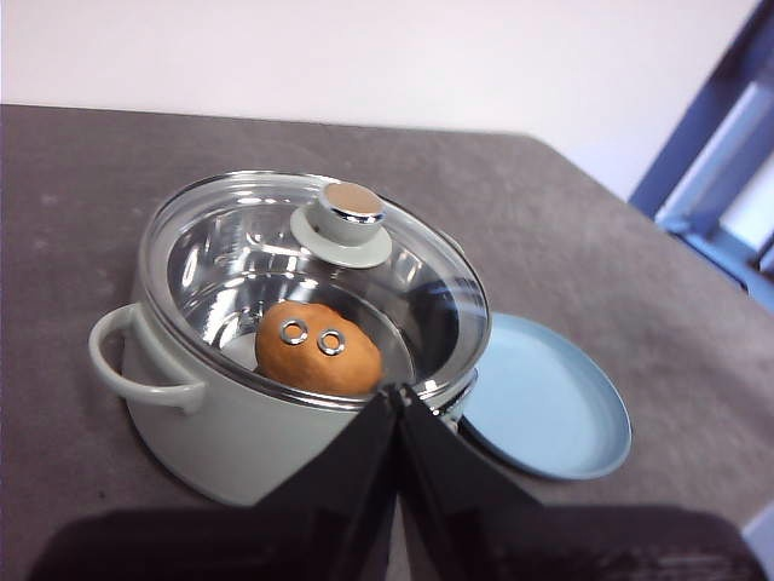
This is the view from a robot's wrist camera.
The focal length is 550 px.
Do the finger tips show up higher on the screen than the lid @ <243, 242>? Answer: No
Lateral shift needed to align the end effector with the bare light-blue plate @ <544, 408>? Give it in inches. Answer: Right 5.8 in
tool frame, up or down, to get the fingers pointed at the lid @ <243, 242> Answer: Down
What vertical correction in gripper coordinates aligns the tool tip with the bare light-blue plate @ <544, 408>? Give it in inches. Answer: Down 8.9 in
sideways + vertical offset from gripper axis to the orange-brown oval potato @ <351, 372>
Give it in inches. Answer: Left 1.1 in, down 4.0 in
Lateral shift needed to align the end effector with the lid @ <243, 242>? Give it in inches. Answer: Left 4.8 in
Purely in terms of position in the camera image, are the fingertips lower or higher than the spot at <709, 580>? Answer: Higher
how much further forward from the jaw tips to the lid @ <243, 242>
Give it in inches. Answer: Roughly 12.3 in
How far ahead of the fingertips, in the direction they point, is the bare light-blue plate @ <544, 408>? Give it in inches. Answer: Roughly 13.9 in
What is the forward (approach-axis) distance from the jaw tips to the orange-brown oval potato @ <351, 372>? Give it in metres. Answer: Roughly 0.201 m
